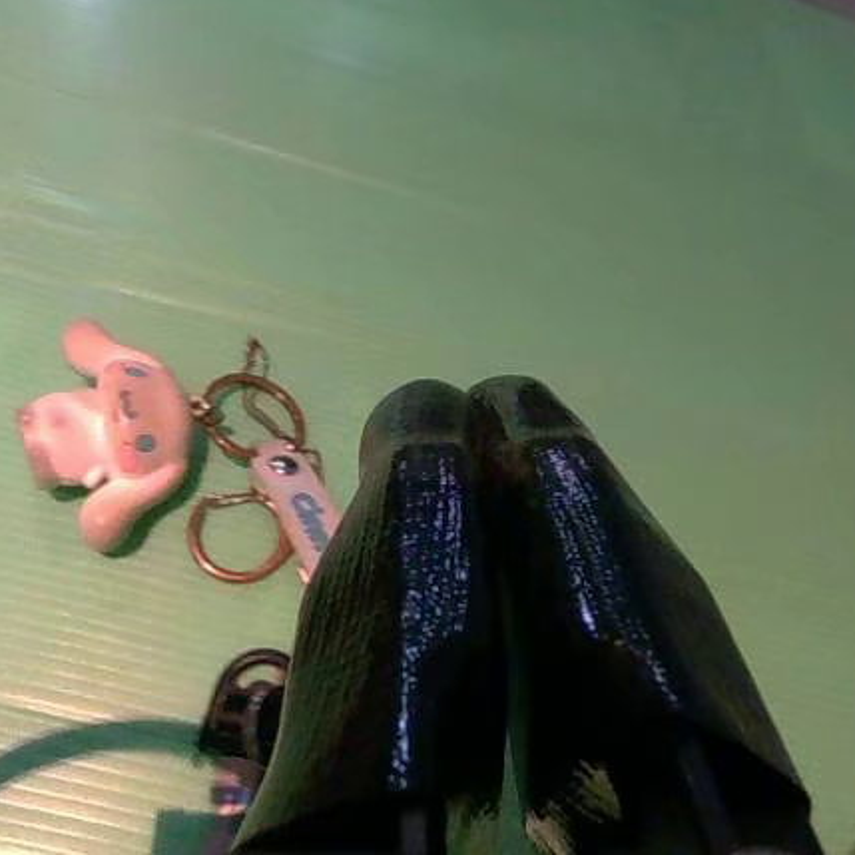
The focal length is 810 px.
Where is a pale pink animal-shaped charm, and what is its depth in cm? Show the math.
Pixel: (112, 437)
Opposite edges: (44, 485), (164, 365)
Apparent size = √((164 − 44)² + (485 − 365)²) = 170 px
Real size ≈ 3.7 cm
Distance from the camera = focal length × real size ÷ apparent size = 810 × 3.7 ÷ 170 = 17.6 cm
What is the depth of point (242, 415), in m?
0.203
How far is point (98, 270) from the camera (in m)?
0.220
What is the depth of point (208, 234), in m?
0.238
